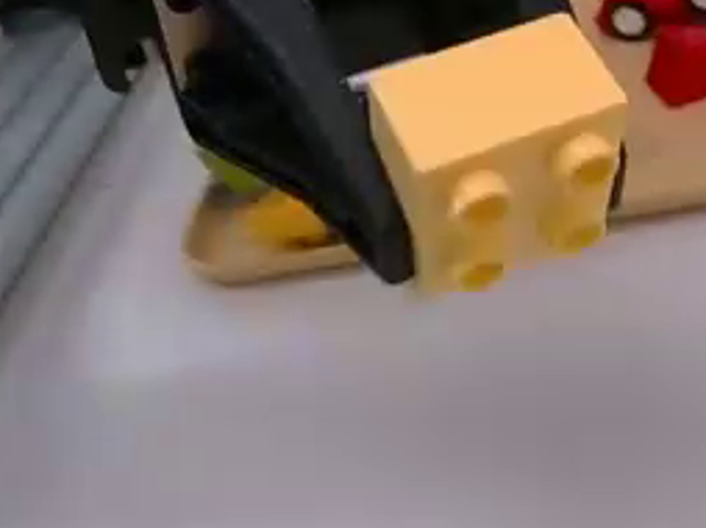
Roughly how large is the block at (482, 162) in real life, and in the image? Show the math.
Physical size ≈ 3.4 cm
Edges: (397, 190), (624, 117)
Size in the image = √((624 − 397)² + (190 − 117)²) = 238 px
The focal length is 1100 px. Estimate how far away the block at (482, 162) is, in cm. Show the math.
Depth = focal length × physical size ÷ size in the image = 1100 × 3.4 ÷ 238 = 15.7 cm
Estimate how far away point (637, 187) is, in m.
0.509
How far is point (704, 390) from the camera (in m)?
0.398
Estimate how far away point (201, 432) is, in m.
0.452
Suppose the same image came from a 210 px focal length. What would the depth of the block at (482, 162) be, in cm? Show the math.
Depth = focal length × physical size ÷ size in the image = 210 × 3.4 ÷ 238 = 3.0 cm
